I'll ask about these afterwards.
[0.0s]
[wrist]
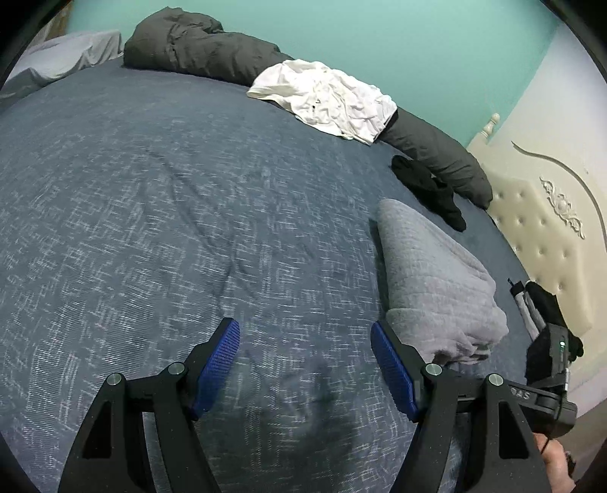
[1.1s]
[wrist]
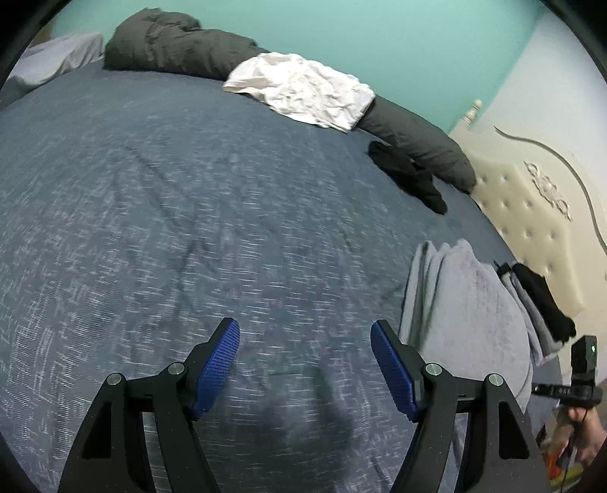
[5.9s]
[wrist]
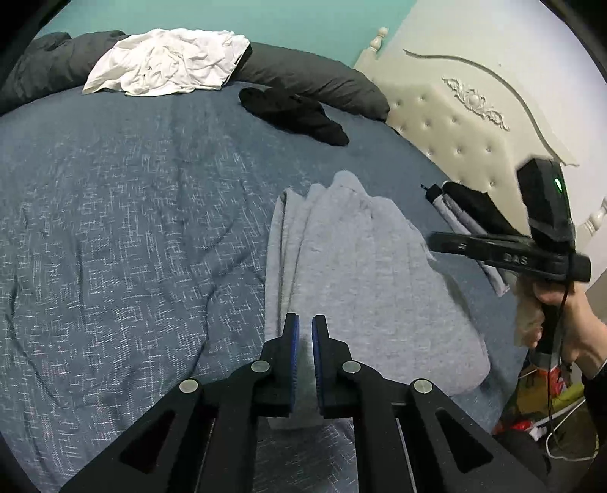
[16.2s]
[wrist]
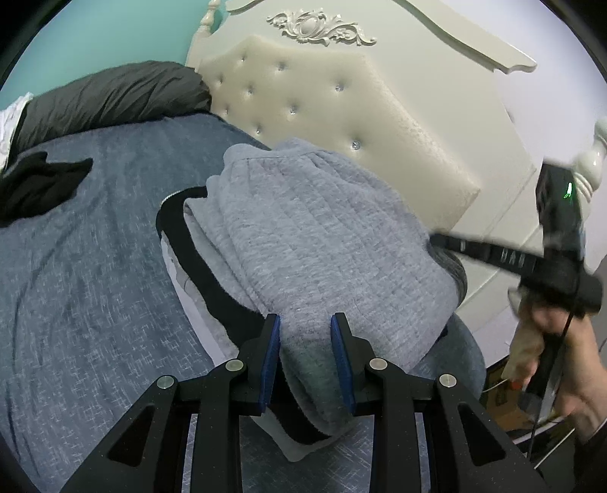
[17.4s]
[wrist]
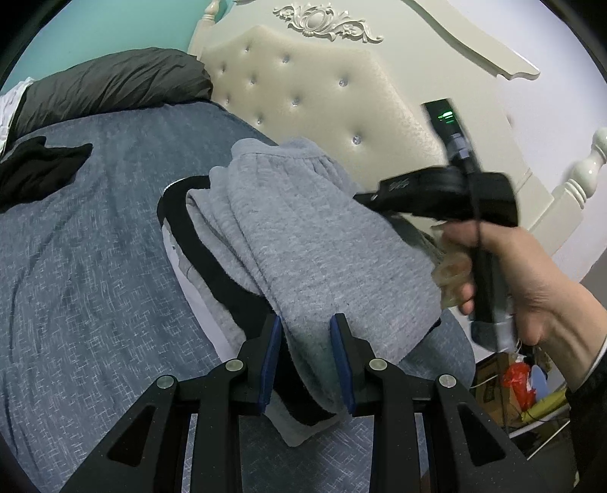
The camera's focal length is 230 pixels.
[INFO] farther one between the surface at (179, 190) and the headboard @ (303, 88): headboard @ (303, 88)
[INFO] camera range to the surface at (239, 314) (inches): 6.5
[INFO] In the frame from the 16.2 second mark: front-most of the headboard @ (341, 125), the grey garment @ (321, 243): grey garment
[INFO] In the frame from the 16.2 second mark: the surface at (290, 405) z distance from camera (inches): 4.8
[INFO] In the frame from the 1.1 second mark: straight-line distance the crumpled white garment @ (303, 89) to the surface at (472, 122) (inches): 47.4
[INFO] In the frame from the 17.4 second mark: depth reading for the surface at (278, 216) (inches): 6.4
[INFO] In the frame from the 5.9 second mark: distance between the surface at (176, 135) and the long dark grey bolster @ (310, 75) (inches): 26.5
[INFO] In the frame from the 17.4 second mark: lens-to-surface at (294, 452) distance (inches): 6.8
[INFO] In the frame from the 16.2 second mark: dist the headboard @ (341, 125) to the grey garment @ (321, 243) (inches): 15.7
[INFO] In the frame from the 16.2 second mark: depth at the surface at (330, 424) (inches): 3.7
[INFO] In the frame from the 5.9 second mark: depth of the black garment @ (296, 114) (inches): 18.1
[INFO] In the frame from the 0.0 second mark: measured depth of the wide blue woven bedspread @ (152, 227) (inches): 6.9
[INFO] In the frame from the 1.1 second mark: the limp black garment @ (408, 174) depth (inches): 21.8
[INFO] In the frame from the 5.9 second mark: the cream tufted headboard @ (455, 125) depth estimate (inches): 28.1
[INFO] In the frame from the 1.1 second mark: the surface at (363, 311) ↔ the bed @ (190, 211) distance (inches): 8.3
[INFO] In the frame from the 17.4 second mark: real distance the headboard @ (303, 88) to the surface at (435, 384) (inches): 23.7
